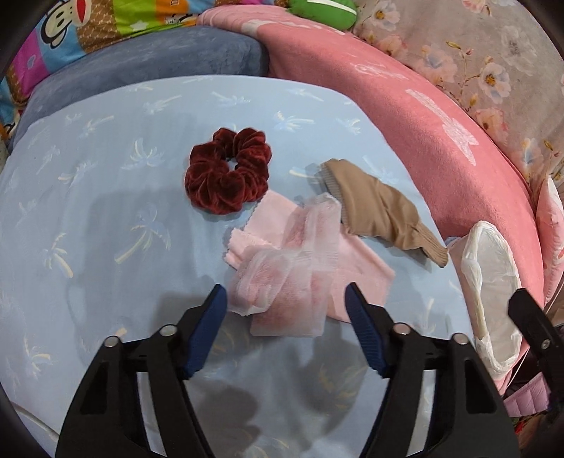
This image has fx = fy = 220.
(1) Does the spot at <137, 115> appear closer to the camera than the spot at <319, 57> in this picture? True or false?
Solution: True
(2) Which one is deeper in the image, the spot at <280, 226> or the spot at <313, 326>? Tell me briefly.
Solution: Farther: the spot at <280, 226>
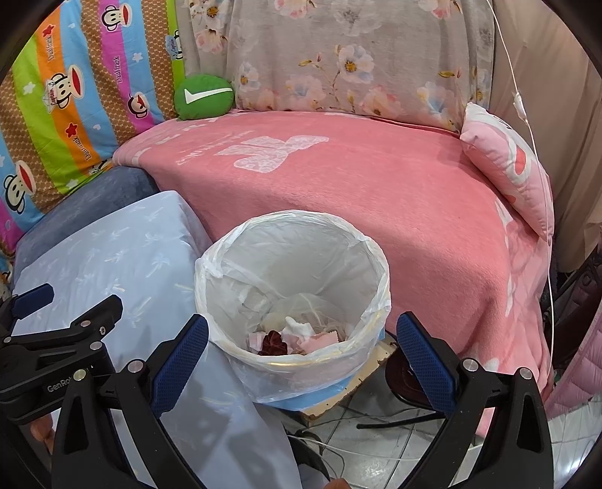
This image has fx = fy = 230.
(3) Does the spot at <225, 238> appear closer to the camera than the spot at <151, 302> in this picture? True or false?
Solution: False
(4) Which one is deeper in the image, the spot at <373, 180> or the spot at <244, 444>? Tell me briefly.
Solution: Farther: the spot at <373, 180>
